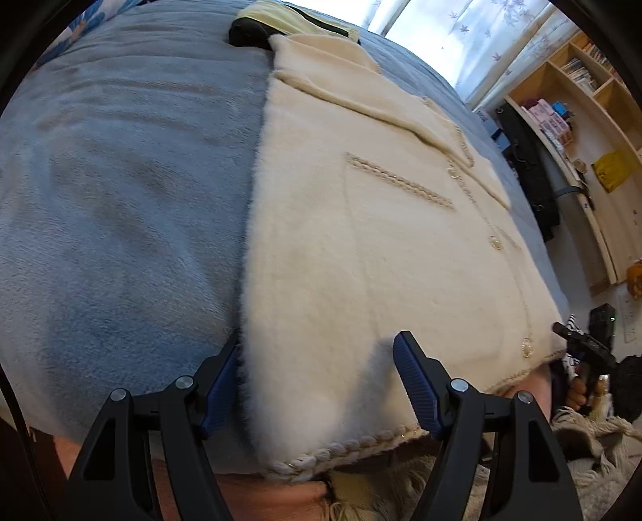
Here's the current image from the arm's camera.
The point at x=182, y=101 to the grey-blue plush blanket at pixel x=120, y=192, how far?
(A) 0.257 meters
(B) 0.030 meters
(C) 0.061 meters
(D) 0.125 meters

(D)

what is distance between the point at x=312, y=176 and the point at x=348, y=144
(A) 0.079 meters
(B) 0.047 meters
(C) 0.134 meters

(A)

Tell me the distance from the viewpoint to the grey-blue plush blanket at pixel x=120, y=192.
(A) 1.013 meters
(B) 0.104 meters
(C) 0.222 meters
(D) 0.475 meters

(B)

In this picture, how far from the camera is the point at x=182, y=101?
(A) 0.161 meters
(B) 0.080 meters
(C) 0.114 meters

(A)

Give me the range from the camera to the point at x=323, y=366.
(A) 0.058 meters
(B) 0.104 meters

(B)

Tell me how far into the scene the point at x=322, y=382 sits, measured from the camera.
(A) 0.100 meters
(B) 0.205 meters

(A)

What's the camera's distance to the point at x=348, y=144?
(A) 0.209 meters
(B) 0.445 meters
(C) 0.098 meters

(A)

Work out how far the point at x=312, y=176 is from the camera's viewpoint.
(A) 0.312 meters
(B) 0.161 meters

(B)

